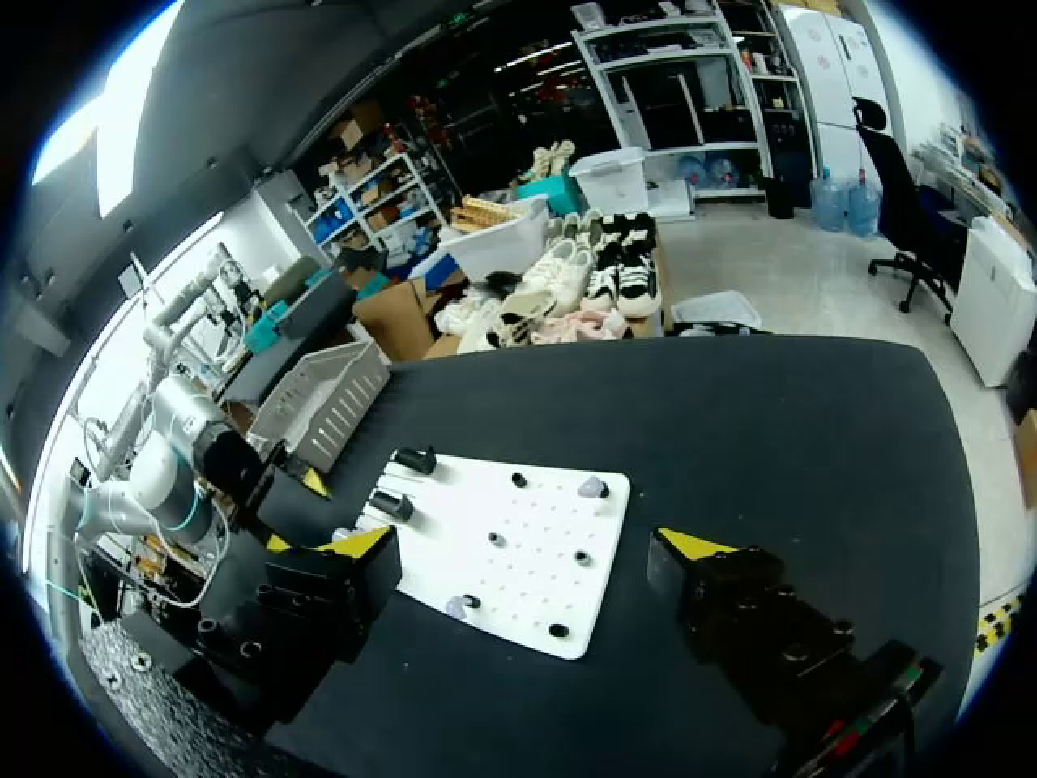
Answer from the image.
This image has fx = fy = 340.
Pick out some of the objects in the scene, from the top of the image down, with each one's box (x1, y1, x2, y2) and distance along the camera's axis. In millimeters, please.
- white plastic bin: [569, 147, 650, 214], 1087 mm
- teal plastic bin: [518, 172, 582, 216], 1202 mm
- white plastic bin: [439, 194, 549, 282], 1138 mm
- cardboard box: [368, 206, 399, 232], 3284 mm
- black sneaker: [616, 243, 661, 319], 779 mm
- cardboard box: [353, 282, 434, 361], 1614 mm
- grey plastic basket: [248, 344, 390, 472], 719 mm
- white pegboard: [356, 455, 630, 660], 269 mm

